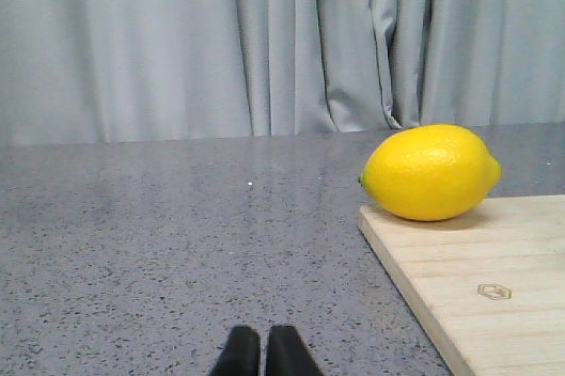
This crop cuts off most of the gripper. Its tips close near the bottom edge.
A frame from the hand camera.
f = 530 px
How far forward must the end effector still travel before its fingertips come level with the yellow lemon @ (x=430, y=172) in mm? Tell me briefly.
Roughly 228mm ahead of the tips.

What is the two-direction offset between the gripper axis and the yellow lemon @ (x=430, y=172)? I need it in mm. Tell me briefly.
Move 110mm to the right and 22mm down.

